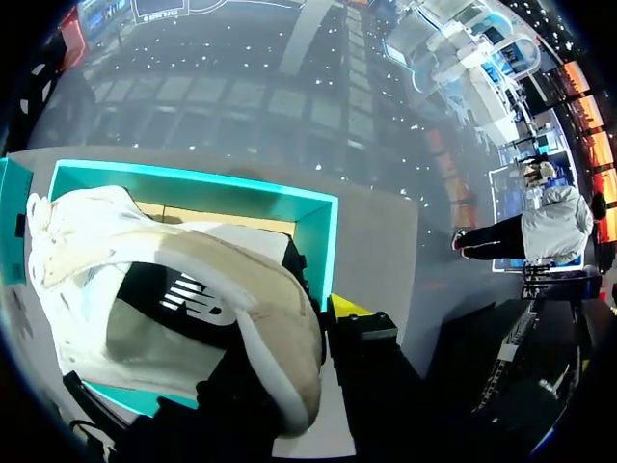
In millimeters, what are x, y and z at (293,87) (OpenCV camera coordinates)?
(-40, -281, 360)

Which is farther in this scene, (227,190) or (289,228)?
(289,228)

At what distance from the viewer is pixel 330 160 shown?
36.7cm

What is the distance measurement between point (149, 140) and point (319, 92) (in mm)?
355

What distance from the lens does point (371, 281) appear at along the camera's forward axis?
0.370 m

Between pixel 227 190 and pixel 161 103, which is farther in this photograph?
pixel 161 103

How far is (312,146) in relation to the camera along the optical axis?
359mm

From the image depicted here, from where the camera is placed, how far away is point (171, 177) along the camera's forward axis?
0.151 m

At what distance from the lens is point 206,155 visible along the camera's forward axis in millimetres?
292

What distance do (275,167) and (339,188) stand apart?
12.2 centimetres

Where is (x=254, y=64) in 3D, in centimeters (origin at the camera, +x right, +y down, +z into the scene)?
(-12.8, -34.5, 33.5)

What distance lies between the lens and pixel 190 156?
0.283m

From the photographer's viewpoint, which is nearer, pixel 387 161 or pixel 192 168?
pixel 192 168

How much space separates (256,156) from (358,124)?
0.761ft

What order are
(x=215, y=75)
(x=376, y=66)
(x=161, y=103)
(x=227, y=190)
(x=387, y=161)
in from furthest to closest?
(x=376, y=66), (x=387, y=161), (x=215, y=75), (x=161, y=103), (x=227, y=190)

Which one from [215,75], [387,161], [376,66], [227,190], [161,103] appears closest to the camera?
[227,190]

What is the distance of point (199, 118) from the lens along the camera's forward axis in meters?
0.290

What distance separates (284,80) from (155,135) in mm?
280

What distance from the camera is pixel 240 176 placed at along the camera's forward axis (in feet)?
1.014

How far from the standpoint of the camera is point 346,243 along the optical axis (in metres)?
0.360

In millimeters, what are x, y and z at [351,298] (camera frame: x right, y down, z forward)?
(70, 139, 351)

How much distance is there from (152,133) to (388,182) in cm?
48.7

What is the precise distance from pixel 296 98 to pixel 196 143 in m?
0.213
